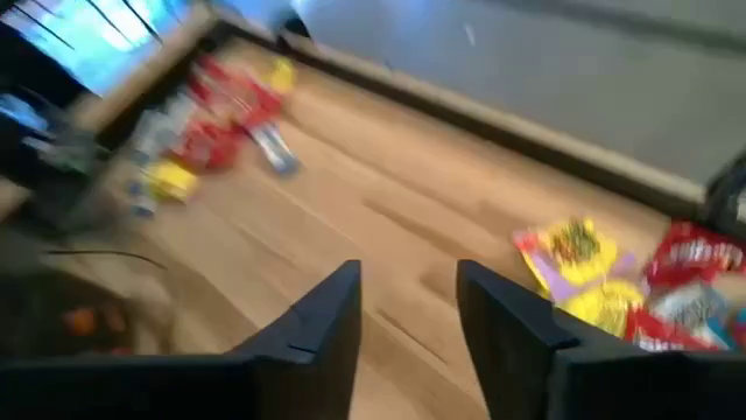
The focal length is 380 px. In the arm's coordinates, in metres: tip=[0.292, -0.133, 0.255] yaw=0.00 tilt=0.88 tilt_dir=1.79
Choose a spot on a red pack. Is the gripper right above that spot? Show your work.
Red pack: pixel (695, 254)
Spot straight below the gripper: (468, 368)
Offset right in the image ≈ 0.203 m
Offset up in the image ≈ 0.083 m
Image right, in the arm's axes = (cos(yaw), sin(yaw)) = (cos(0.00), sin(0.00)) = (1.000, 0.000)
Image up, in the arm's axes = (-sin(yaw), cos(yaw)) = (0.000, 1.000)
Move = offset right × image right + offset up × image up = 0.203 × (1.000, 0.000) + 0.083 × (0.000, 1.000) = (0.203, 0.083) m
New position = tip + move = (0.292, -0.133) + (0.203, 0.083) = (0.495, -0.050) m
Length of the move = √(0.203² + 0.083²) = 0.219 m
Lined up (within 0.02 m)? 0.219 ≥ 0.02, so no
